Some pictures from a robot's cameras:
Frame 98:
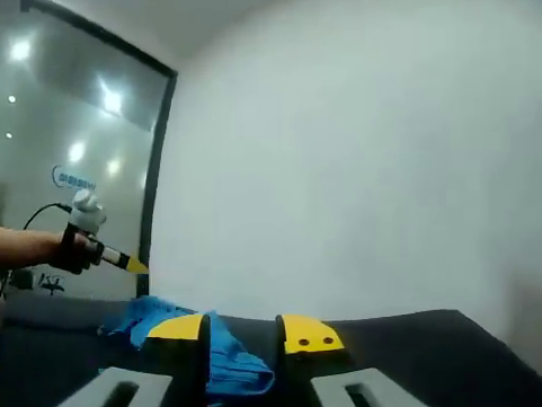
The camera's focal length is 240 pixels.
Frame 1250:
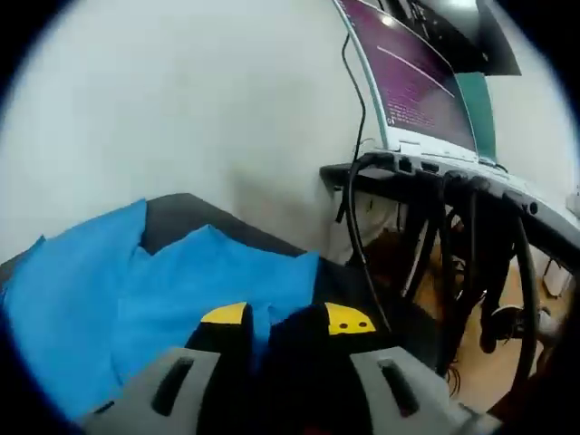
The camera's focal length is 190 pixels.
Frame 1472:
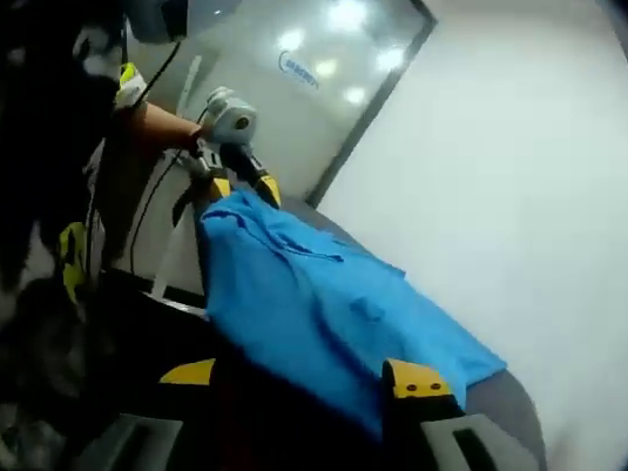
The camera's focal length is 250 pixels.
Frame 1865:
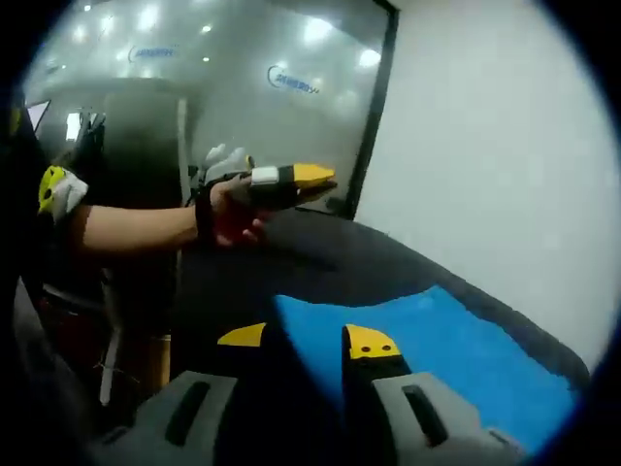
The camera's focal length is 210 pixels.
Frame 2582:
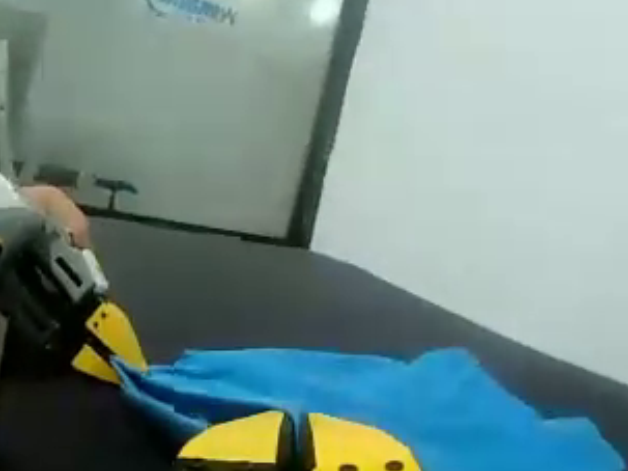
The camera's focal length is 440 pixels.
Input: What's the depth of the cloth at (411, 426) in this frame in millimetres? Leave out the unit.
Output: 283
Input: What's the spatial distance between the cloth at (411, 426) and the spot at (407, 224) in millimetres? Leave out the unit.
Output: 674
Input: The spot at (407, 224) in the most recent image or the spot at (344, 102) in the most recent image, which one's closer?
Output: spot at (407, 224) in the most recent image
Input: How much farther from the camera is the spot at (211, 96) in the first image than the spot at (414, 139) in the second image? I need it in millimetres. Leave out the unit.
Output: 1007
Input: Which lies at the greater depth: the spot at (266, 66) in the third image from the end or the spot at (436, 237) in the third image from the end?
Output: spot at (266, 66) in the third image from the end
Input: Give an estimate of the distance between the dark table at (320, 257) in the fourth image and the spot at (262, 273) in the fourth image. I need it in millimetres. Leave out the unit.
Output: 136
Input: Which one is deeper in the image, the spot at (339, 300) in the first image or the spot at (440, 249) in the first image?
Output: spot at (339, 300) in the first image
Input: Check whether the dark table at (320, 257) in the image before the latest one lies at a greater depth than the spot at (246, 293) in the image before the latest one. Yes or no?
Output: yes
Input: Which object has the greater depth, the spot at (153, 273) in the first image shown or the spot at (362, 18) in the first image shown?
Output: spot at (153, 273) in the first image shown
